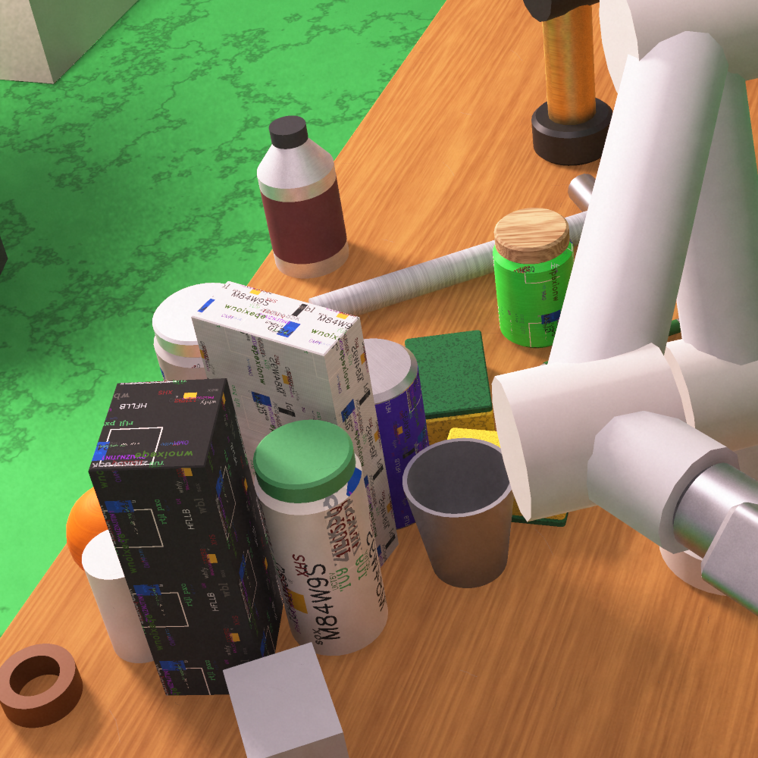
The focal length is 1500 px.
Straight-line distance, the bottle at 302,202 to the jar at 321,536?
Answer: Close to 0.416 m.
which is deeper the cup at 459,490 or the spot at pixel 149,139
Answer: The spot at pixel 149,139 is further away.
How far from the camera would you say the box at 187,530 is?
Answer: Looks like 0.835 m.
